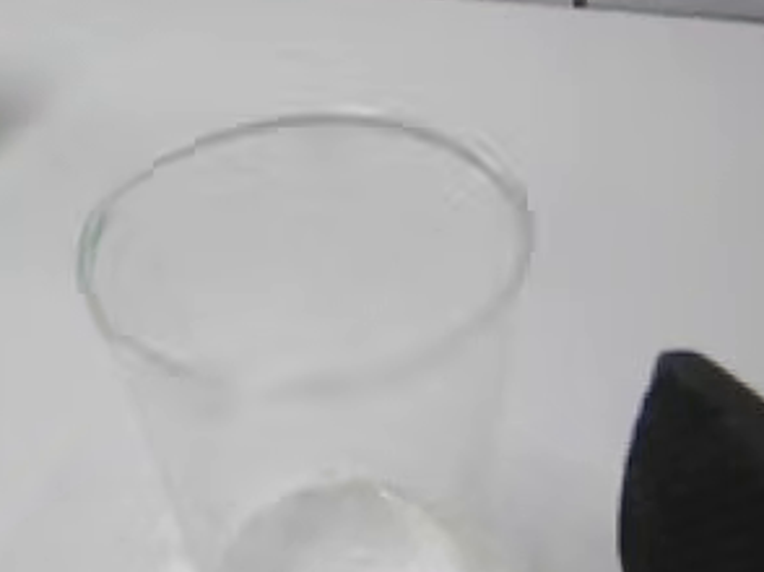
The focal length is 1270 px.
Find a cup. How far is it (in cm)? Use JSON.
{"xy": [305, 279], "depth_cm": 26.4}
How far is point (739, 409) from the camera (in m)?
0.108
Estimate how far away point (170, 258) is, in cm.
23.4
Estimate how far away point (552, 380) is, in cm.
30.2
